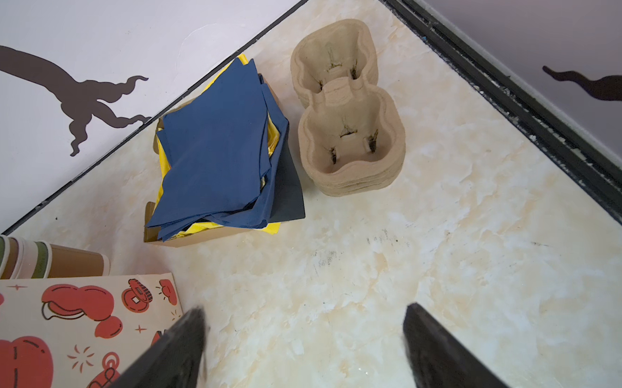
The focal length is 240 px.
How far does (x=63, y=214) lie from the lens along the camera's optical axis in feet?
1.67

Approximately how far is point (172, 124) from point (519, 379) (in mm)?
522

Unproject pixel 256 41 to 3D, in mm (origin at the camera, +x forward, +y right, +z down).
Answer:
(483, -115, -301)

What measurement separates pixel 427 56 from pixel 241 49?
370 millimetres

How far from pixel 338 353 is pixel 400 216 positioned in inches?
6.36

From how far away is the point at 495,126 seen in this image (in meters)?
0.28

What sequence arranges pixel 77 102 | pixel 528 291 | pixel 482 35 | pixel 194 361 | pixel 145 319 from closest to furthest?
1. pixel 194 361
2. pixel 528 291
3. pixel 145 319
4. pixel 482 35
5. pixel 77 102

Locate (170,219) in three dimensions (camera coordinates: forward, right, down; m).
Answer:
(0.319, -0.192, 0.033)

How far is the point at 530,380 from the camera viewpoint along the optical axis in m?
0.22

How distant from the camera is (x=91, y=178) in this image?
511mm

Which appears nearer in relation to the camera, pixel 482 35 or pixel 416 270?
pixel 416 270

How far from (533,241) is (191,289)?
0.42 metres

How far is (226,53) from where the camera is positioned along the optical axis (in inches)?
19.47

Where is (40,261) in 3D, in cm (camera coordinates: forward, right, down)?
(32.9, -38.6, 9.1)

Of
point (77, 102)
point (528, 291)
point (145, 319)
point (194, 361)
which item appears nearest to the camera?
point (194, 361)

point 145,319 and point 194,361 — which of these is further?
point 145,319

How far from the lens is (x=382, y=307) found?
0.889 ft

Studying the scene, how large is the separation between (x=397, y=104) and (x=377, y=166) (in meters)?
0.15

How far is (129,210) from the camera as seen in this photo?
1.455 feet

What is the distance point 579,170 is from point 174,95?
0.68 m

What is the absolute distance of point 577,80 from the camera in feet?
0.88

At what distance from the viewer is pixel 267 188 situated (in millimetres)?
262

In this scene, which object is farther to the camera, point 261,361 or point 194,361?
point 261,361
